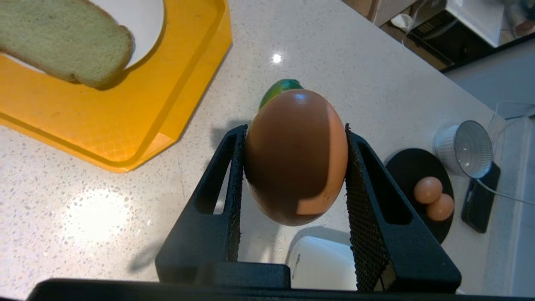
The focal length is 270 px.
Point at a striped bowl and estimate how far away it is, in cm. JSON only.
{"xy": [465, 149], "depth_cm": 54.9}
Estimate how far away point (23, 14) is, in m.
0.289
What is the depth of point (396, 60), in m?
0.542
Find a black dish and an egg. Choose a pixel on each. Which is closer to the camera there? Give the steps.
Black dish: at (417, 167), depth ≈ 52.3 cm
Egg: at (296, 156), depth ≈ 9.4 cm
Comparison: 9.4 < 52.3
Answer: egg
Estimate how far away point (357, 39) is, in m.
0.509
